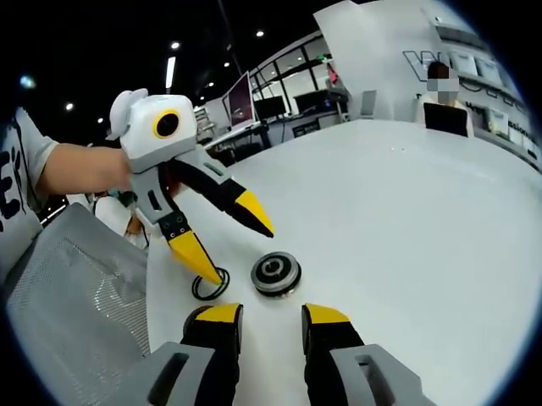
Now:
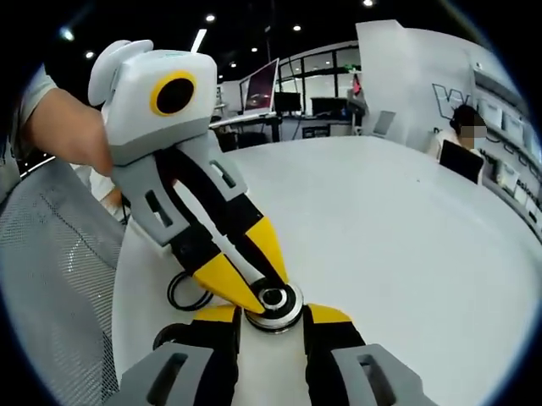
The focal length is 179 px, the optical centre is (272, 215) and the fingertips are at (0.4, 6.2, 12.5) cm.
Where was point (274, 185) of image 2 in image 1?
[270, 187]
